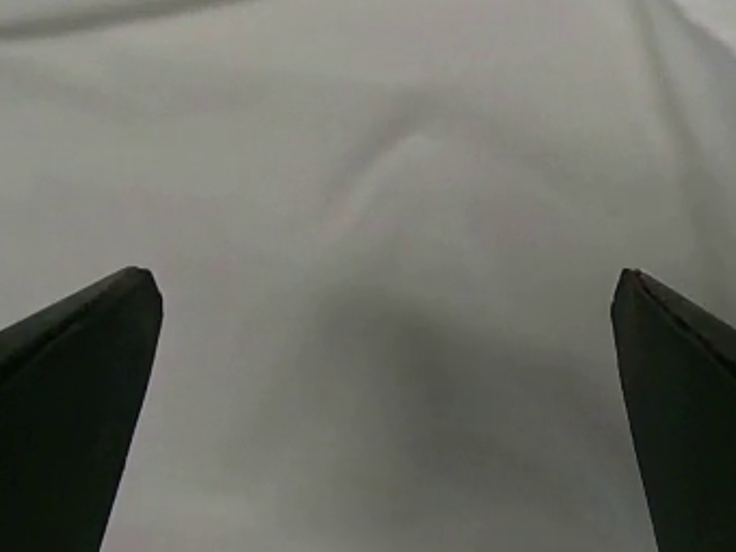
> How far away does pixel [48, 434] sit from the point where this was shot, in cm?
Roughly 11.1 cm.
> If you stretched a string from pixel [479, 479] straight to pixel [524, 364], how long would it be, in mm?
Roughly 36 mm.
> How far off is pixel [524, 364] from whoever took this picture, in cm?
Roughly 24.0 cm.
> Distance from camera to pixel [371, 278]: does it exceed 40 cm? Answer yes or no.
No.
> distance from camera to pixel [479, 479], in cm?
Roughly 24.8 cm.
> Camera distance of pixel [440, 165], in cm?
Roughly 23.8 cm.
